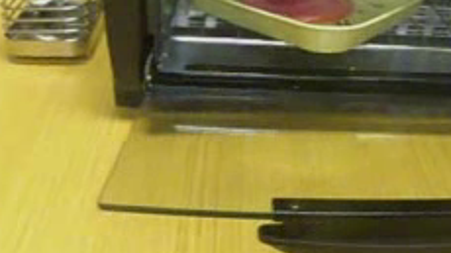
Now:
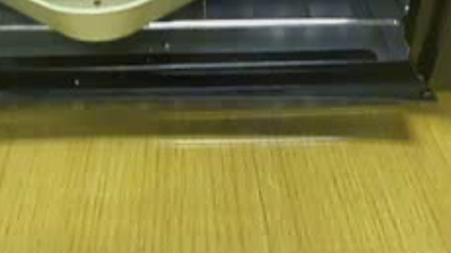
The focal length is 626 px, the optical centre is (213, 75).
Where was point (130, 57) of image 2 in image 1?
[329, 71]
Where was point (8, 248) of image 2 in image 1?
[262, 197]
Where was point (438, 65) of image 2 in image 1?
out of view
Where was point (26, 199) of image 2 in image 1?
[266, 167]
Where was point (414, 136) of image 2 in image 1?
out of view
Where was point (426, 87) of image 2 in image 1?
out of view
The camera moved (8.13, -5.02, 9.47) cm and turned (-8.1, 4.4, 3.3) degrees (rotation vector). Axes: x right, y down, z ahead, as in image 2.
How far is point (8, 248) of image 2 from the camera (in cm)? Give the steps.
Match in image 1: (262, 197)
Lens distortion: too large to triangulate
Depth ≈ 22.2 cm
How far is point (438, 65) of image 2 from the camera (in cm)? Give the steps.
Match in image 1: out of view, so can't triangulate
Depth ≈ 26.9 cm
